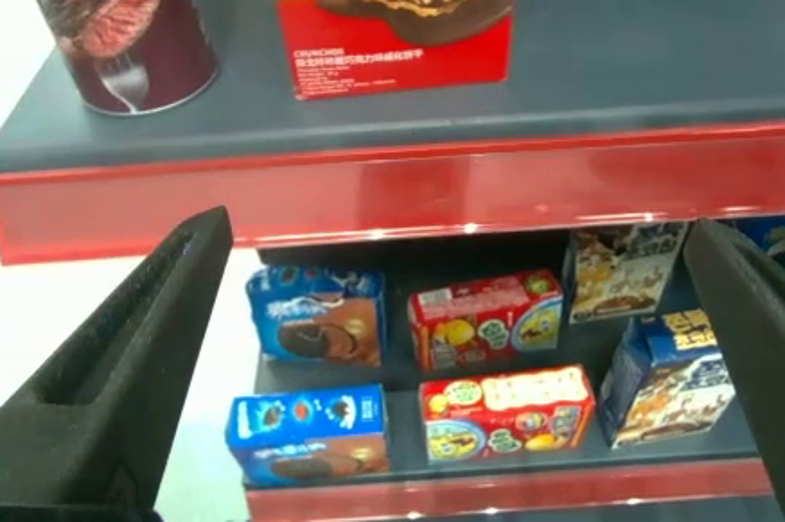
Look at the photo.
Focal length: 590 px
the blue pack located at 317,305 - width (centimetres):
13.3
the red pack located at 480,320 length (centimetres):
15.3
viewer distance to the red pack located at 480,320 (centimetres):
58.2
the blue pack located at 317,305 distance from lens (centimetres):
59.1
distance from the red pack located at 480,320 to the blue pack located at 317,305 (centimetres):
16.4
